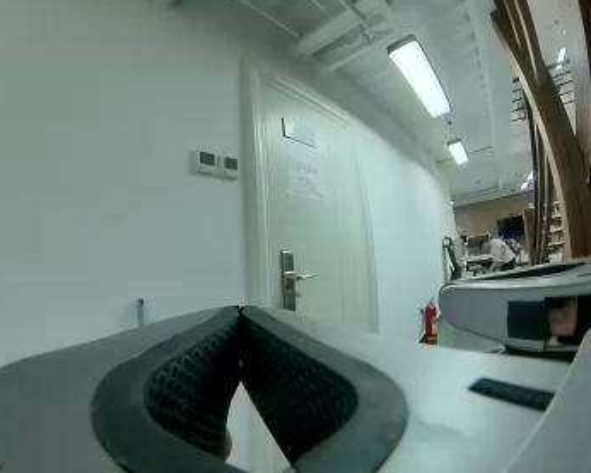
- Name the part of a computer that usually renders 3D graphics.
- The graphics card (GPU).
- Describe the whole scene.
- The camera looks past dark, textured gripper fingers towards a white wall with a closed door in an indoor workspace. Lights glow on the white ceiling, and curved brown beams rise on the right. Further back, there are people and furniture in a more cluttered area.
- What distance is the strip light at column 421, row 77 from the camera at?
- Estimated at 1.725 metres.
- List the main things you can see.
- I can see a gripper, a white door with a metal handle, two wall panels, ceiling lights, a red fire extinguisher, brown curved beams and people in the background.
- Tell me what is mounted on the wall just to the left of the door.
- Two small white control panels with screens are mounted on the wall next to the door.
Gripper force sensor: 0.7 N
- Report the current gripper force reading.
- The gripper force sensor reads 0.7 N.
